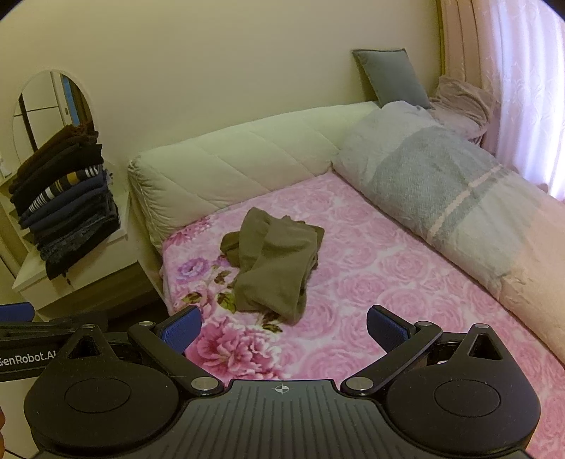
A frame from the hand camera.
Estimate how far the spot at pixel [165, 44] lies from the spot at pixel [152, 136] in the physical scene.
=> My estimate is 39.9 cm.
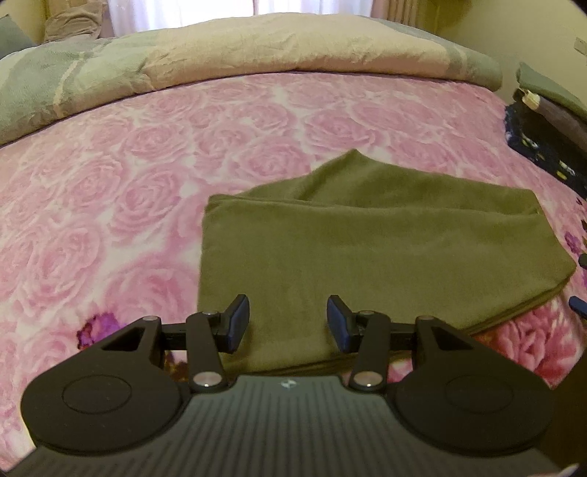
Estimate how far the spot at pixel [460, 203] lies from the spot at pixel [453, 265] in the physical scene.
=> My estimate is 9.5 cm.
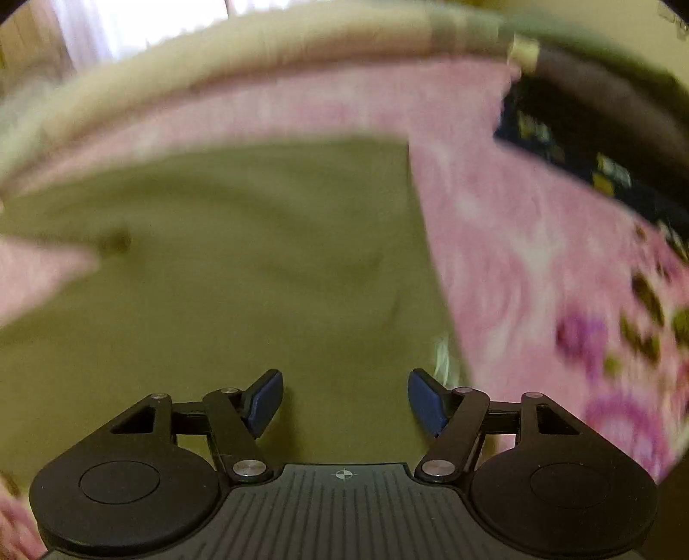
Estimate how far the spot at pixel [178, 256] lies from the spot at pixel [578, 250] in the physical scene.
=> My estimate is 35.0 cm.
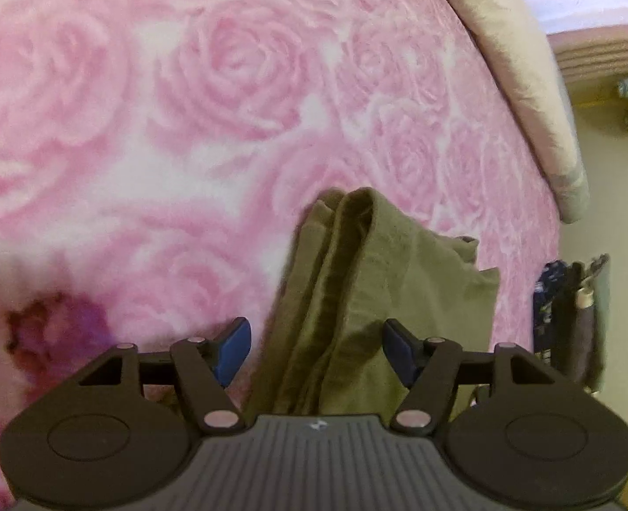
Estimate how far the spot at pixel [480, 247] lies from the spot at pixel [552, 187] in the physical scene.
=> My estimate is 51.1 cm.
